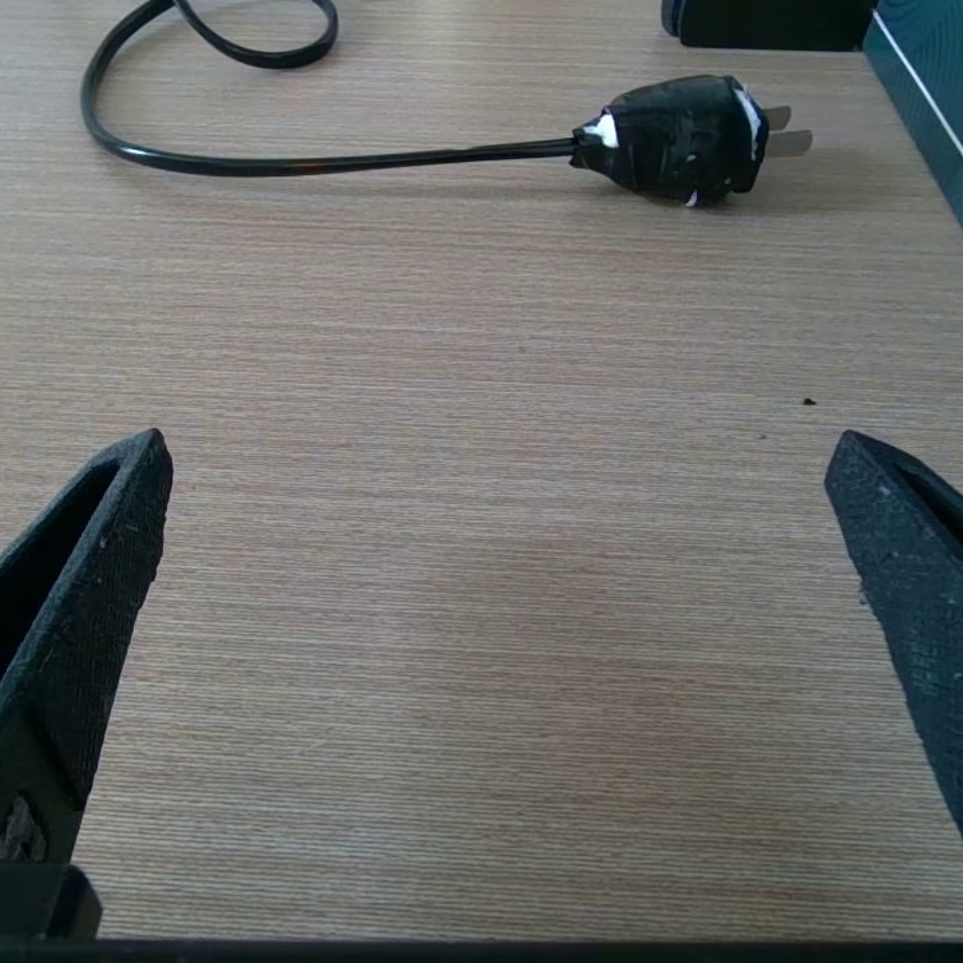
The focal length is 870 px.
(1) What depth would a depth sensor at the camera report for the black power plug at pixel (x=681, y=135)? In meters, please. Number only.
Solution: 0.212
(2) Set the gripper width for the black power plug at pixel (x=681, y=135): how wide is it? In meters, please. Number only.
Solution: 0.032
